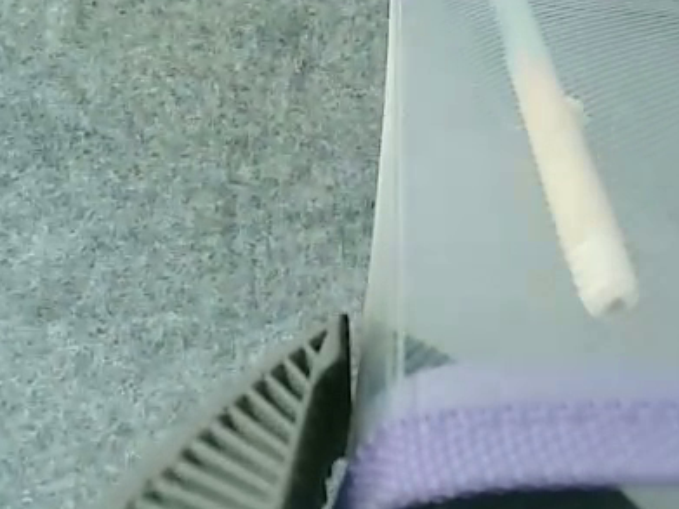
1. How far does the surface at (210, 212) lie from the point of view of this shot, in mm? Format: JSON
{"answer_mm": 274}
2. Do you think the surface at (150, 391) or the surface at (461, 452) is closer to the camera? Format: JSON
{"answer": "surface at (461, 452)"}
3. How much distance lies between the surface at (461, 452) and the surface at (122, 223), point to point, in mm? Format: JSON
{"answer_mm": 212}
